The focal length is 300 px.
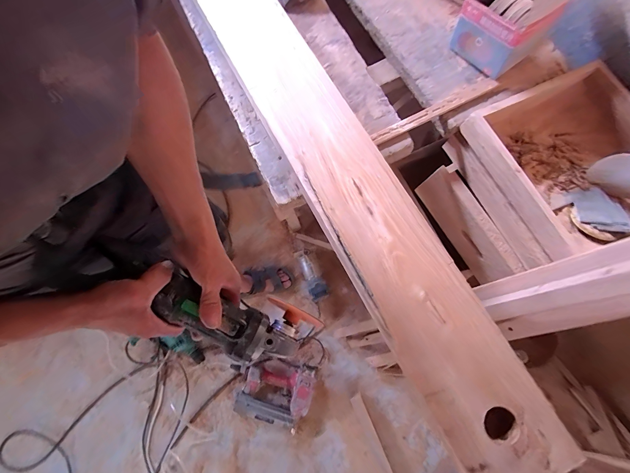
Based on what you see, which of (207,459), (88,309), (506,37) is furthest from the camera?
(207,459)

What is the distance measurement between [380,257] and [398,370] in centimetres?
74.3

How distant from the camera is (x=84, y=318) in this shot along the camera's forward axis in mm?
331

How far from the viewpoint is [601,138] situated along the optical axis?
69.0cm

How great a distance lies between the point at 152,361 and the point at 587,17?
1.66m

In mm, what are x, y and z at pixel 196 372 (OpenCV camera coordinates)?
(-464, 532, 1166)

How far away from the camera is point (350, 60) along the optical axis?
64.5 cm

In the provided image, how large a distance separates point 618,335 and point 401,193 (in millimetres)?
960

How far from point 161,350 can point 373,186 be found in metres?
1.09

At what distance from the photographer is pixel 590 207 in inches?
23.91

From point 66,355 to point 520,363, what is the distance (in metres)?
1.47

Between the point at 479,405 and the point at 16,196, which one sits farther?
the point at 479,405

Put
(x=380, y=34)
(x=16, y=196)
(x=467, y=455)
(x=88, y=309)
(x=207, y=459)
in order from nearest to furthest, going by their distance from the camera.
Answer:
1. (x=16, y=196)
2. (x=88, y=309)
3. (x=467, y=455)
4. (x=380, y=34)
5. (x=207, y=459)

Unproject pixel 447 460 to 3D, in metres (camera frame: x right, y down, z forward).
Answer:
(0.455, 0.767, 1.017)

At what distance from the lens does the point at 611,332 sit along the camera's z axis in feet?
3.00

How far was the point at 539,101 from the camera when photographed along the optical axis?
0.65 metres

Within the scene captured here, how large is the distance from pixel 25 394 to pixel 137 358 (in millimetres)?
442

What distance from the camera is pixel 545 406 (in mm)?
386

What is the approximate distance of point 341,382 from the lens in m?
1.10

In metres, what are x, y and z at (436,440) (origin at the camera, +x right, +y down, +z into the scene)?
(0.424, 0.712, 1.040)

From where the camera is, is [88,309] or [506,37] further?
[506,37]

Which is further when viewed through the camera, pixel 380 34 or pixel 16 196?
pixel 380 34

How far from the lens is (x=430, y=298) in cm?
43.0
